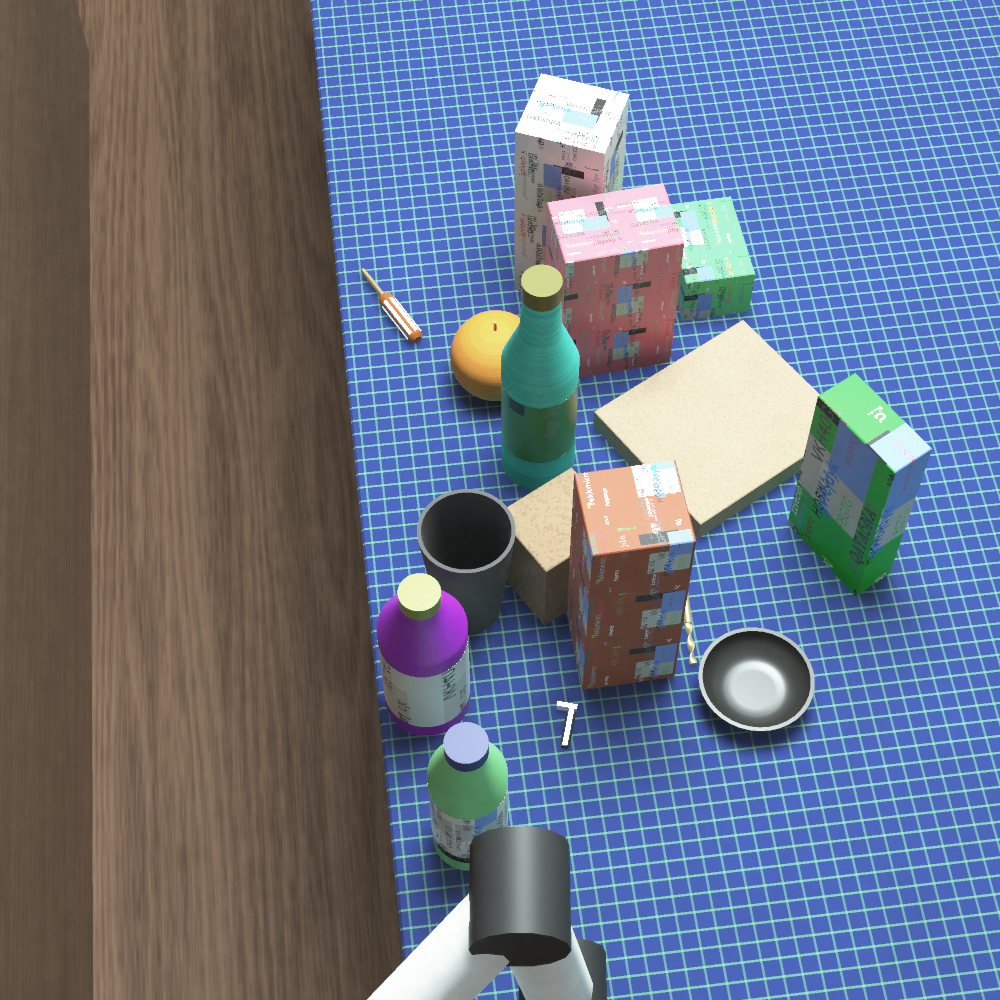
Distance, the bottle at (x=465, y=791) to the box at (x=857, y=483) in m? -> 0.37
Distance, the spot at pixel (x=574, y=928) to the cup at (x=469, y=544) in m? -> 0.30
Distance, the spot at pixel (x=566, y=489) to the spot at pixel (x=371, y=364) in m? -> 0.26
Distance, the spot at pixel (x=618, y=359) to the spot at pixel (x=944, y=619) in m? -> 0.35
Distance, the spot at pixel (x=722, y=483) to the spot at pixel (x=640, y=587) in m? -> 0.22
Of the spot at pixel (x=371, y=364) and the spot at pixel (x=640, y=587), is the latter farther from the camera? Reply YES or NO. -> NO
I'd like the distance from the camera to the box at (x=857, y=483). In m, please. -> 1.36
